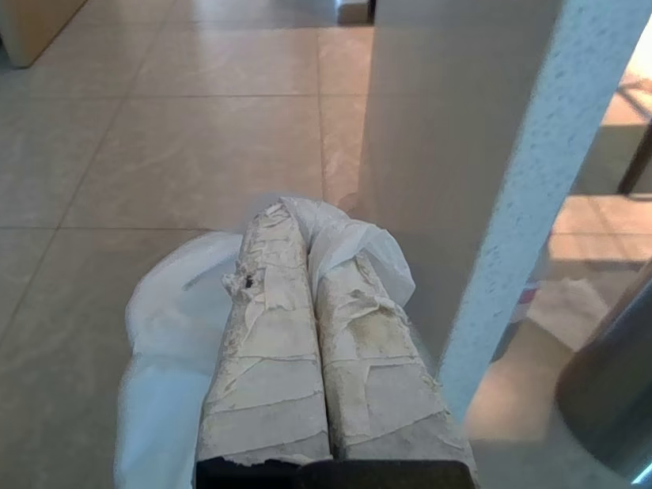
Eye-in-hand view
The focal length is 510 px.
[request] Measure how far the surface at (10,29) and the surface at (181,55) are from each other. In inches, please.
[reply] about 22.4 in
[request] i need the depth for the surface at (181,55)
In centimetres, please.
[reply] about 178.5 cm
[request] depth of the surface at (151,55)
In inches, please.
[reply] about 70.1 in
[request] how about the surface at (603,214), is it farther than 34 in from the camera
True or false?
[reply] true
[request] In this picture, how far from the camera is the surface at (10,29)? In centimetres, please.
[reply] about 158.3 cm
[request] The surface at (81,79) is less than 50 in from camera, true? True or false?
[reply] false
